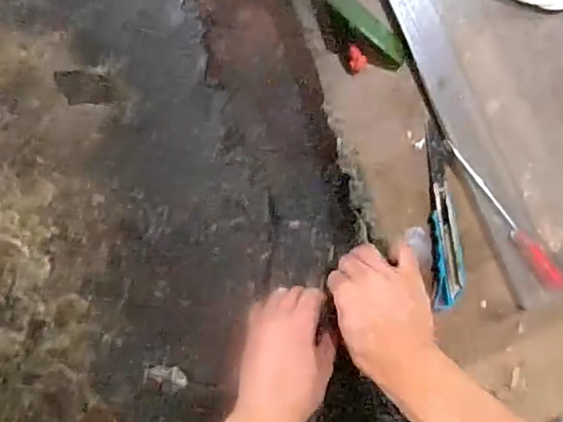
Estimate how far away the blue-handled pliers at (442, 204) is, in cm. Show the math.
Edges: (433, 120), (442, 311)
Real span across the line of sight: about 23.7 cm
Span in pixels = sqrt((442 - 433)^2 + (311 - 120)^2) = 191 px
Focal length: about 540 px
Distance = focal length * real span / span in pixels = 540 * 23.7 / 191 = 67.0 cm
